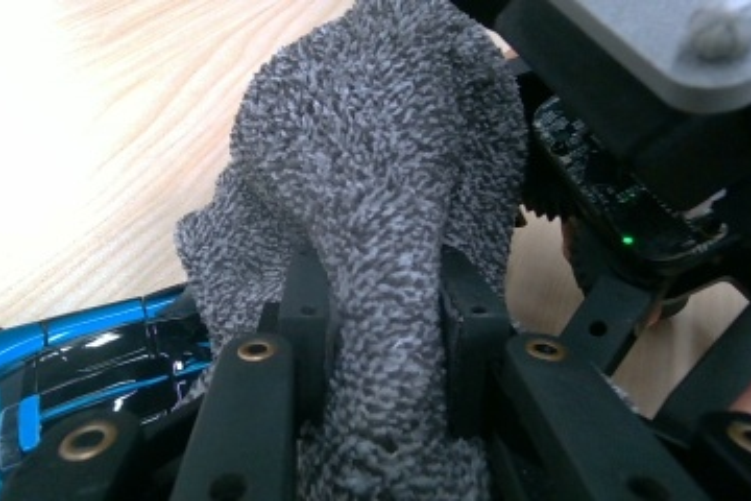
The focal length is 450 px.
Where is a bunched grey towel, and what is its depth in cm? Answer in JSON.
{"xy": [380, 157], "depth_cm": 8.4}
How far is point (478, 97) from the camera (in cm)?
9.4
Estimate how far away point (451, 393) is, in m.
0.072
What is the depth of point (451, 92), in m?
0.089
